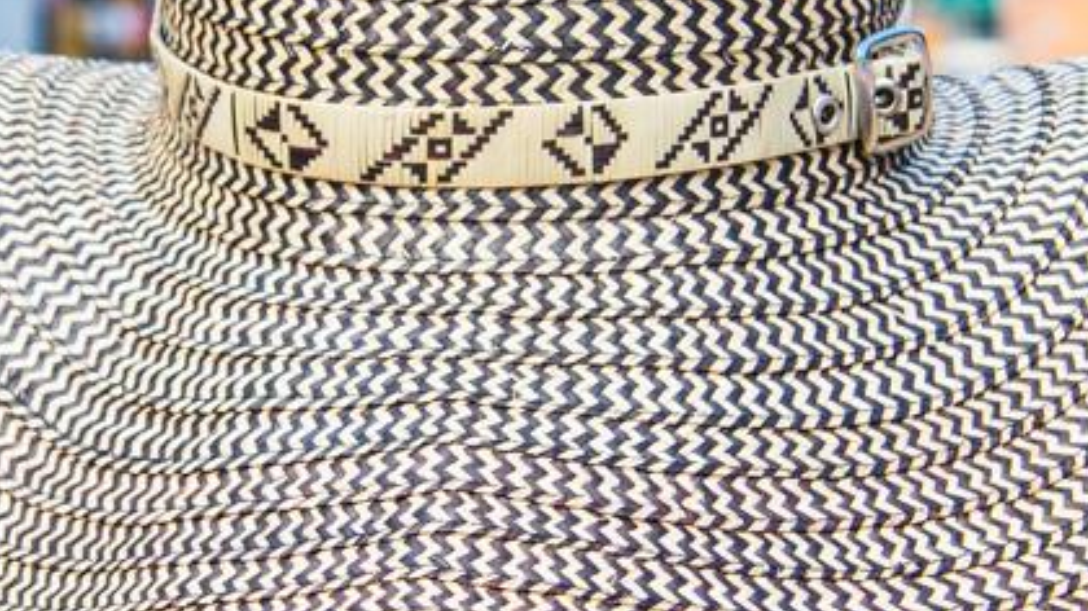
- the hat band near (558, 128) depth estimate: 82.6 cm
